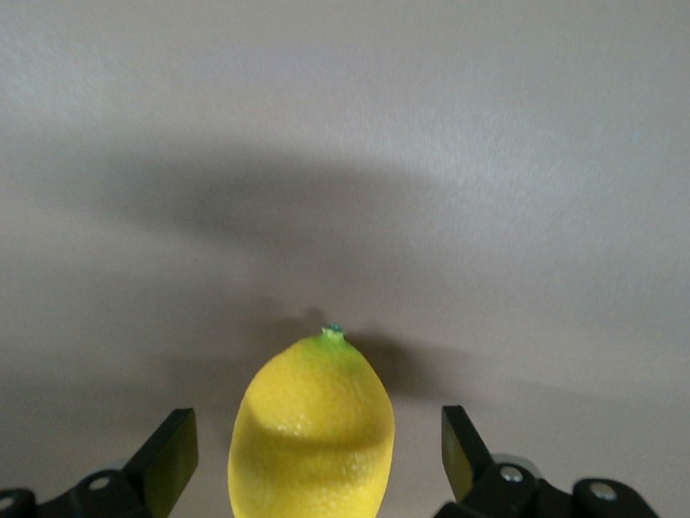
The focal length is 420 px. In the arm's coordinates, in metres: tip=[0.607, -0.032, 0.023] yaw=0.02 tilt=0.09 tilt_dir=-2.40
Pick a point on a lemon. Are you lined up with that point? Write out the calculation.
Lemon: at (313, 432)
Where the gripper would land: (320, 412)
Error right in the image ≈ 0.000 m
Error up in the image ≈ 0.008 m, ignoring height (the point only appears below the landing spot because of the viewpoint)
Image right, in the arm's axes = (cos(yaw), sin(yaw)) = (cos(0.02), sin(0.02)) = (1.000, 0.020)
Image up, in the arm's axes = (-sin(yaw), cos(yaw)) = (-0.020, 1.000)
Move = error right × image right + error up × image up = 0.000 × (1.000, 0.020) + 0.008 × (-0.020, 1.000) = (0.000, 0.008) m
Goal = tip + move = (0.607, -0.032) + (0.000, 0.008) = (0.607, -0.024) m
Distance to move = √(0.000² + 0.008²) = 0.008 m
Lined up (within 0.02 m)? 0.008 < 0.02, so yes
